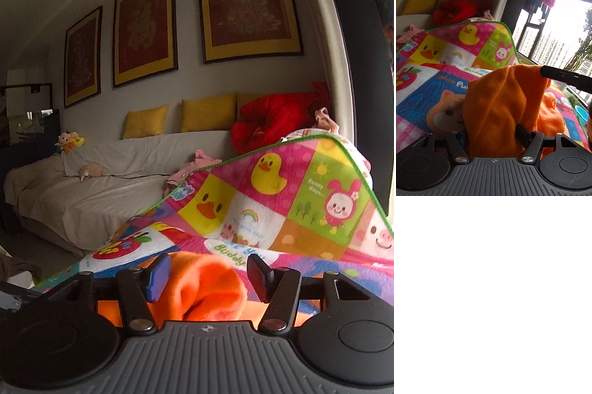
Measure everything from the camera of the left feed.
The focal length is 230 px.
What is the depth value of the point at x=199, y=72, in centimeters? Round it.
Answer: It's roughly 147 centimeters from the lens.
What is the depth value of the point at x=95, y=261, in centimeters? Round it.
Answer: It's roughly 41 centimeters from the lens.
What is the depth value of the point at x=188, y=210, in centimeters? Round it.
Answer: It's roughly 85 centimeters from the lens.
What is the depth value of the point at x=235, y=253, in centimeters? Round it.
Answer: It's roughly 40 centimeters from the lens.
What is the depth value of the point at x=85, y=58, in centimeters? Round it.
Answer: It's roughly 191 centimeters from the lens.
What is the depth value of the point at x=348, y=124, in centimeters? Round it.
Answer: It's roughly 78 centimeters from the lens.
